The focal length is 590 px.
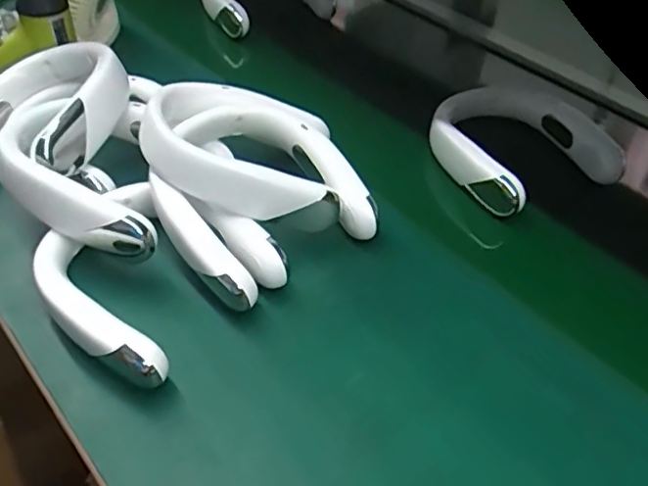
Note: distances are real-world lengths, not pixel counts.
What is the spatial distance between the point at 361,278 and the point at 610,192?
1.454ft

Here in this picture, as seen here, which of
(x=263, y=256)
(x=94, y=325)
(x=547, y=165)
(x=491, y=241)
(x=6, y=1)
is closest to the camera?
(x=94, y=325)

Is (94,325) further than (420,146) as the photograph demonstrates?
No

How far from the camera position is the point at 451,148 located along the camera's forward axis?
0.697 meters

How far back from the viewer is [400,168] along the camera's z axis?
72.8cm

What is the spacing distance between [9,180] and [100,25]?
40.4 cm

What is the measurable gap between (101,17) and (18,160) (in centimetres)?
40.0

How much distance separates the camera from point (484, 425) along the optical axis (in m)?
0.486

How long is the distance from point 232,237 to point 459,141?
306mm

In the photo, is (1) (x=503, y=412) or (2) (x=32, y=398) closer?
(1) (x=503, y=412)

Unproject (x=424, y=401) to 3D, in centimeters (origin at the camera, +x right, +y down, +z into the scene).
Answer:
(8.5, 13.4, 49.9)

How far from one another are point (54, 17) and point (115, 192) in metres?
0.260

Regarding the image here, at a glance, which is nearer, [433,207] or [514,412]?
[514,412]

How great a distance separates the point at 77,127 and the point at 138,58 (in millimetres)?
382

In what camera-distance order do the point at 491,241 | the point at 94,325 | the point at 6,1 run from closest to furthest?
1. the point at 94,325
2. the point at 491,241
3. the point at 6,1

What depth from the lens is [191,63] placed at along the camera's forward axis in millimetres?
969

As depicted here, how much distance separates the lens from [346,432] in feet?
1.572

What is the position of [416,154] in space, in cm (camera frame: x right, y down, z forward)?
(11.7, -11.2, 74.3)

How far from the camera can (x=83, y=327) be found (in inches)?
19.10

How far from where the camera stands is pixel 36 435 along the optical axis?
90.9 cm

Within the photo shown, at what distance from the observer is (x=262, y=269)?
21.25 inches

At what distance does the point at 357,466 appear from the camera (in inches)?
18.12

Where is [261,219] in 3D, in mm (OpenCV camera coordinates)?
(-60, -22, 572)
